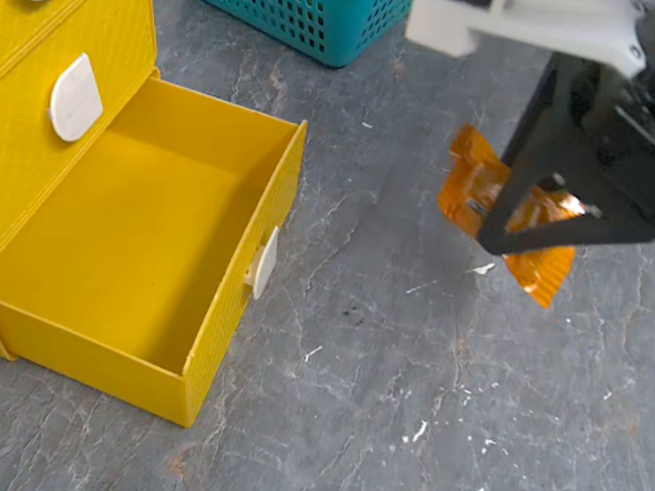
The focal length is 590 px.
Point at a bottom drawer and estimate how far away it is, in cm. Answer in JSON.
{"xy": [113, 292], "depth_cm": 37.2}
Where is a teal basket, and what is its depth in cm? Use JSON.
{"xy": [319, 1], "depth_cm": 46.2}
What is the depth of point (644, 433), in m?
0.34
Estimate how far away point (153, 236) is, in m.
0.40
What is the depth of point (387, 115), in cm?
49.0
